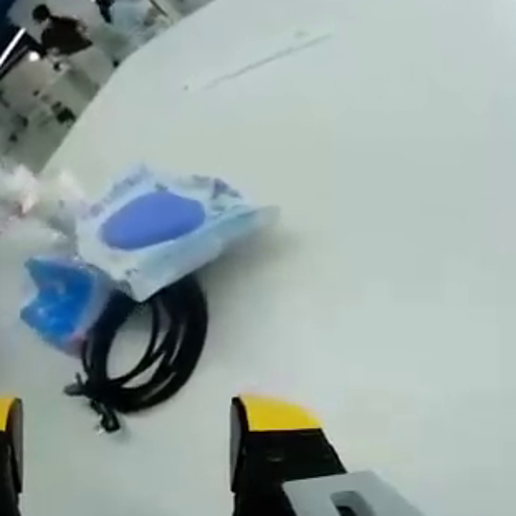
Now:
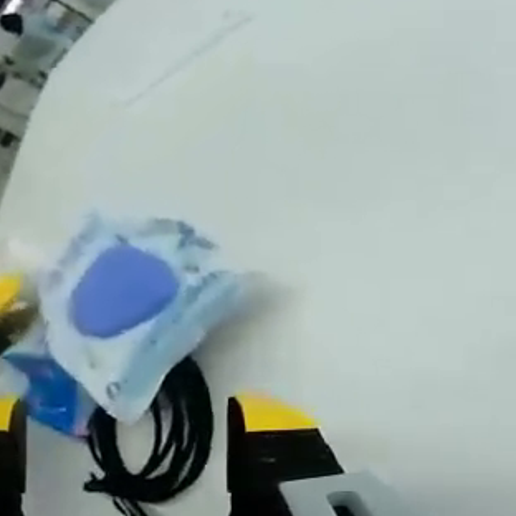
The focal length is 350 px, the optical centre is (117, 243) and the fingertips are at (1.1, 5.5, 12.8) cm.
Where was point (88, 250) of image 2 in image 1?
[129, 192]
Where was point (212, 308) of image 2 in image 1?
[232, 225]
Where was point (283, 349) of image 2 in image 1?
[283, 281]
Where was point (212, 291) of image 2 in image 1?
[234, 214]
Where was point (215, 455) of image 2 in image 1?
[200, 370]
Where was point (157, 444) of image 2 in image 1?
[148, 352]
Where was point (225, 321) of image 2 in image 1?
[242, 238]
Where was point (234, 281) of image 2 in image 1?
[255, 210]
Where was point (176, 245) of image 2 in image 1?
[209, 196]
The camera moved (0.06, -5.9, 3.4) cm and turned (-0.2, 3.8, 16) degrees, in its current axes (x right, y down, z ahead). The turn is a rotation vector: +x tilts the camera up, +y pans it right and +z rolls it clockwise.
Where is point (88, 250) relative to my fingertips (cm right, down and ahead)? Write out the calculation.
Same point in image 1: (129, 192)
Lens distortion: small
Corrected for the turn = (129, 192) rotated by (0.2, -3.8, -16) degrees = (91, 193)
Shift in y = 193 - 250 = -57 px
Pixels from centre = 193 - 243 = -50 px
Depth = (focal length * move down - pixels from centre * move ahead) / shift = (350 * (-5.9) - (-50) * 3.4) / (-57) = (-2065 - (-170)) / (-57) = -1895 / (-57) = 33.2 cm
Right of the camera = (x - centre x) * depth / focal length = (88 - 117) * 33.2 / 350 = -2.8 cm
Down from the camera = (y - centre y) * depth / focal length = (250 - 243) * 33.2 / 350 = 0.7 cm
From the fingertips = (right, down, depth) - fingertips = (-2.8, 0.7, 33.2) - (1.1, 5.5, 12.8) = (-3.9, -4.8, 20.4) cm
Between the fingers? no
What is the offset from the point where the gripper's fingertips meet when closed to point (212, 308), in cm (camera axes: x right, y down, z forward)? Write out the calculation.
Same point in image 1: (232, 225)
Lens distortion: small
Corrected for the turn = (232, 225) rotated by (0.2, -3.8, -16) degrees = (198, 197)
Shift in y = 197 - 308 = -111 px
Pixels from centre = 197 - 243 = -46 px
Depth = (focal length * move down - pixels from centre * move ahead) / shift = (350 * (-5.9) - (-46) * 3.4) / (-111) = (-2065 - (-156.4)) / (-111) = -1908.6 / (-111) = 17.2 cm
Right of the camera ~ 4.8 cm
Down from the camera ~ 3.3 cm
From the fingertips = (right, down, depth) - fingertips = (4.8, 3.3, 17.2) - (1.1, 5.5, 12.8) = (3.7, -2.2, 4.4) cm
Between the fingers? no
